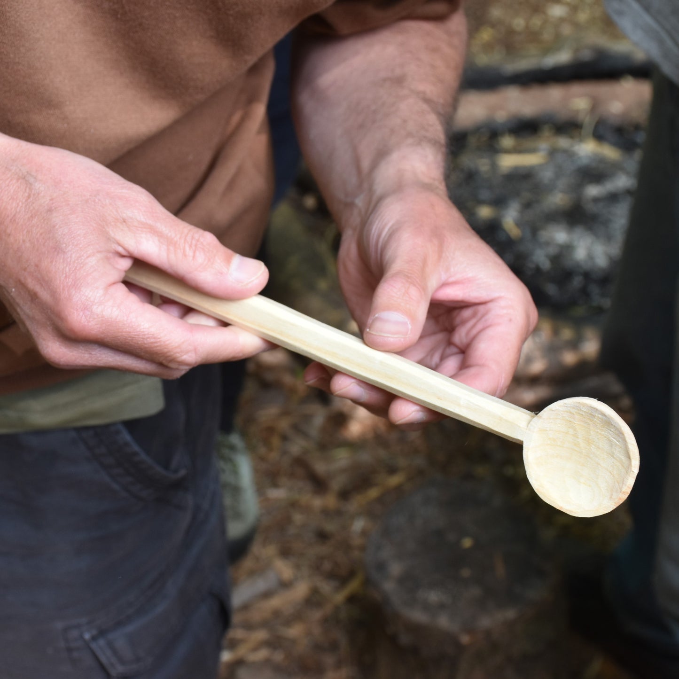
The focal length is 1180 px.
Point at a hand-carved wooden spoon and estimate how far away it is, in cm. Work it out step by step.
Location: (549, 437)
Edges: (134, 266), (631, 478)
Apparent size = √((631 - 134)² + (478 - 266)²) = 540 px
Physical size ≈ 22.8 cm
Distance = focal length · physical size / apparent size = 1180 · 22.8 / 540 = 49.8 cm
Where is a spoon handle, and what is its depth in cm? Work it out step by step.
Location: (346, 353)
Edges: (132, 268), (526, 424)
Apparent size = √((526 - 132)² + (424 - 268)²) = 424 px
Physical size ≈ 18.1 cm
Distance = focal length · physical size / apparent size = 1180 · 18.1 / 424 = 50.4 cm
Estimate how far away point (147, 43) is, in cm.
53.5
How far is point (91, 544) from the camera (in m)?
0.59
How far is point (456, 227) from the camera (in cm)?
55.0
